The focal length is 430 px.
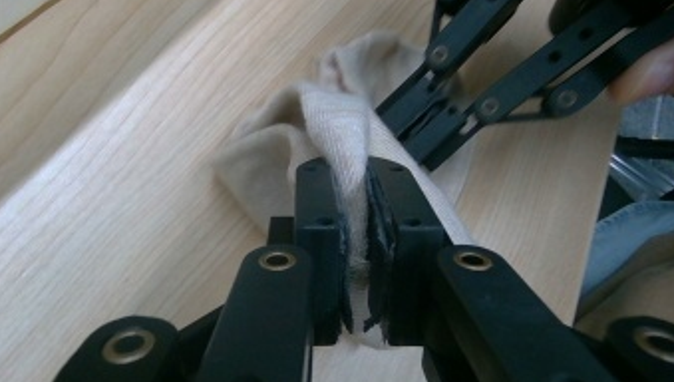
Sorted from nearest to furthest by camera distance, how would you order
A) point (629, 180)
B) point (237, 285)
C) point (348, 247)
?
point (237, 285) → point (348, 247) → point (629, 180)

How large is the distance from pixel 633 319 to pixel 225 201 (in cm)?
12.3

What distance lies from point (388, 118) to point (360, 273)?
7.0 cm

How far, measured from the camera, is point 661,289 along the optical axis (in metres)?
0.23

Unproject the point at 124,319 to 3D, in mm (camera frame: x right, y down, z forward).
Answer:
(-32, 19, 63)

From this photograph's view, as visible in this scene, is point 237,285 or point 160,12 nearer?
point 237,285

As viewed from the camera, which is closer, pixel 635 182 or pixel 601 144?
pixel 601 144

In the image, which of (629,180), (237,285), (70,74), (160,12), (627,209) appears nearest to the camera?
(237,285)

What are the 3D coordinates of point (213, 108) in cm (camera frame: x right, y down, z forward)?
(-4.8, -3.2, 16.7)

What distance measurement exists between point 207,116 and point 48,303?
3.26 inches

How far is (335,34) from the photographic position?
0.20 metres

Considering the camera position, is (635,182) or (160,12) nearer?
(160,12)

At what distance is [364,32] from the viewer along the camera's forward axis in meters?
0.21

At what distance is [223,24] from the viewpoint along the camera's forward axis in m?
0.18

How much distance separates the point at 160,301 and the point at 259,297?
0.08m

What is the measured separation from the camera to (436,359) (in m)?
0.08

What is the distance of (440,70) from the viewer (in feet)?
0.48

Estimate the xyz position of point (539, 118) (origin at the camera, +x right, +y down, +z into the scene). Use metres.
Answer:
(0.067, -0.024, 0.146)

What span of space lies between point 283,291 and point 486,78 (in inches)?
7.52

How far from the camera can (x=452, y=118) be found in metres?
0.15

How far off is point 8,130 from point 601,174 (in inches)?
10.17

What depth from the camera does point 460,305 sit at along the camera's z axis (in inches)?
2.60

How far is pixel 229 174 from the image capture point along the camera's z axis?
0.488 feet
